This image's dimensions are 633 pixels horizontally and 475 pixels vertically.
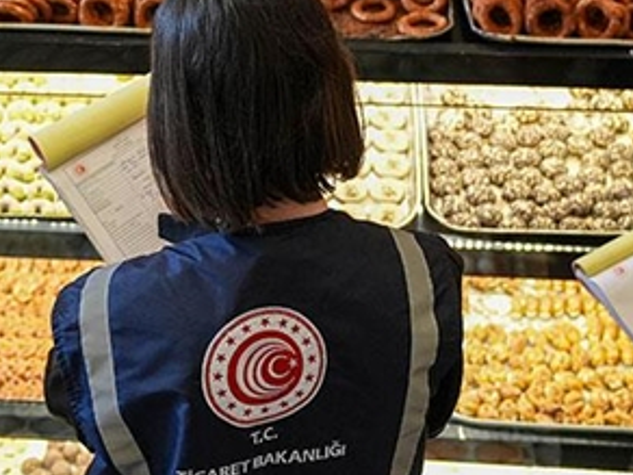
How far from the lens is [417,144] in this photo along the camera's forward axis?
9.52ft

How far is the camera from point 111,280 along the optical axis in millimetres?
1819

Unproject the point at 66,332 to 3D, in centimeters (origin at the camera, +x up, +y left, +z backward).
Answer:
(-12, 33, -184)

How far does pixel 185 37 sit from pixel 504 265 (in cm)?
122

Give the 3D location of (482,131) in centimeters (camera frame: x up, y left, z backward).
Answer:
(22, -34, -288)

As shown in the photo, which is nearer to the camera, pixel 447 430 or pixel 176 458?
pixel 176 458

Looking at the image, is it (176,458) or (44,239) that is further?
(44,239)

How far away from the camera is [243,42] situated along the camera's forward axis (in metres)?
1.69

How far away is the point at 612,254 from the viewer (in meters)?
2.13

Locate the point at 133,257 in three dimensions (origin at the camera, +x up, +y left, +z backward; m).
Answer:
(-0.03, 0.26, -2.01)

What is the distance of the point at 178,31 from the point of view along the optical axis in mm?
1721

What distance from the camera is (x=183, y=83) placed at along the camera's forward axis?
67.7 inches

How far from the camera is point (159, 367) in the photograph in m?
1.80

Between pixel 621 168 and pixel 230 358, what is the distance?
1.40 metres

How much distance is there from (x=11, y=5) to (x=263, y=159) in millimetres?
980

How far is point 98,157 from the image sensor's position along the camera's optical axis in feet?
6.76

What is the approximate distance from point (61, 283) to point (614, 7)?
55.8 inches

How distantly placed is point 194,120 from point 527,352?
1.54 meters

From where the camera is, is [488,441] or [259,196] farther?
[488,441]

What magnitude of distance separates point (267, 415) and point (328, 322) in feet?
0.49

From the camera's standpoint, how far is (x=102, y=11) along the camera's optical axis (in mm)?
2537
